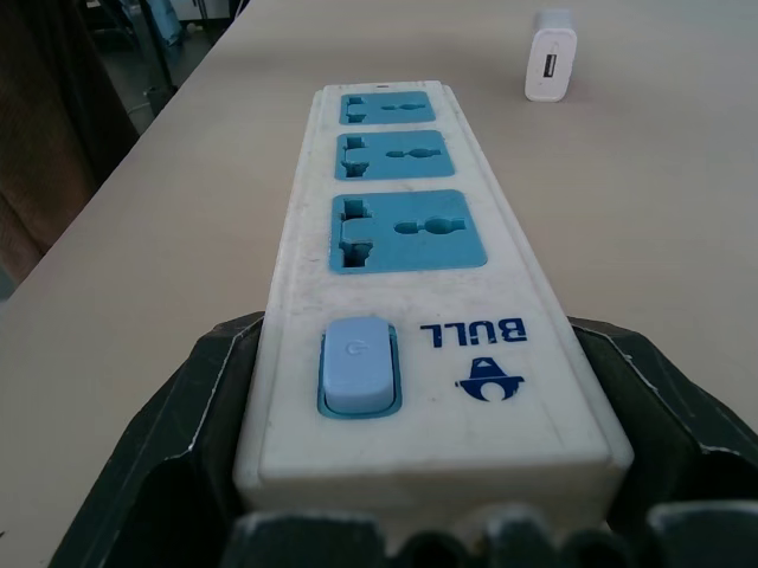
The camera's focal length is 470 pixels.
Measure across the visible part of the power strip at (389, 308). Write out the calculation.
Actual size ≈ 5.8 cm
Edge pixels: (271, 284), (579, 347)
Size in the image = √((579 − 271)² + (347 − 284)²) = 314 px
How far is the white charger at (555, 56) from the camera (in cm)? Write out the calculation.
Actual size ≈ 2.4 cm
Edge pixels: (531, 52), (574, 59)
Size in the image = √((574 − 531)² + (59 − 52)²) = 44 px
Depth = focal length × actual size ÷ size in the image = 470 × 2.4 ÷ 44 = 25.6 cm
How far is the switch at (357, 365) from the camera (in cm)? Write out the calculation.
Actual size ≈ 1.0 cm
Edge pixels: (323, 365), (392, 365)
Size in the image = 392 − 323 = 69 px
Depth = focal length × actual size ÷ size in the image = 470 × 1.0 ÷ 69 = 6.8 cm
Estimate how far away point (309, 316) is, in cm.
8.6
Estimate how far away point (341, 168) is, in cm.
13.4
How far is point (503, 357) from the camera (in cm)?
7.6
